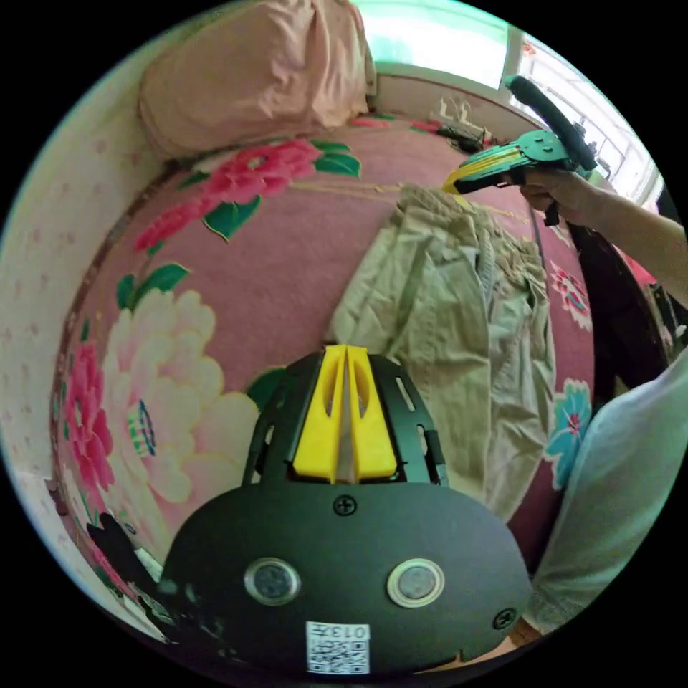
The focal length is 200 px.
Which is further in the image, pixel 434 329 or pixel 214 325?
pixel 214 325

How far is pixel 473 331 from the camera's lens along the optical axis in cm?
18.4

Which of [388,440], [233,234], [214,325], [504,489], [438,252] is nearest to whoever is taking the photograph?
[388,440]

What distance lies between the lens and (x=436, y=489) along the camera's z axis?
4.8 centimetres

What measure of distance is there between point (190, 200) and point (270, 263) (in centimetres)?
51.2

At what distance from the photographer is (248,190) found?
0.385m

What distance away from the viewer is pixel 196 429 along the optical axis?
23.3 cm

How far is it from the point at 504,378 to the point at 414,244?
207 mm

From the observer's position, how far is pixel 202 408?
24.1 cm

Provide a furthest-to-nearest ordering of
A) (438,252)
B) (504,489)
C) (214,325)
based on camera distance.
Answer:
(214,325) → (438,252) → (504,489)

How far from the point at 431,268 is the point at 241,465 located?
343 millimetres

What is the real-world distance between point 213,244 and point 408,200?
0.385 metres

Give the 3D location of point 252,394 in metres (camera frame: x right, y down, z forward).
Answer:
(-0.121, 0.057, 0.241)

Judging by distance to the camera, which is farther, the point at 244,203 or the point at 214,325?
the point at 244,203

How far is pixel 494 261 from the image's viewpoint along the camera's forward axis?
9.25 inches

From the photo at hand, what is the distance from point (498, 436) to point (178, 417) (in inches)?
16.98

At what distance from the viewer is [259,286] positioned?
11.38 inches

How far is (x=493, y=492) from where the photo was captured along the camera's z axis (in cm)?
14.7

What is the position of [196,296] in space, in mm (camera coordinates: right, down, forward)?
(-271, -97, 298)

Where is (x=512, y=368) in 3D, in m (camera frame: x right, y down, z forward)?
(0.197, 0.021, 0.192)

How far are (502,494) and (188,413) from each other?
42.1 centimetres

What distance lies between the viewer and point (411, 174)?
0.355 metres

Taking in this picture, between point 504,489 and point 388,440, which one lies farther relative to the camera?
point 504,489
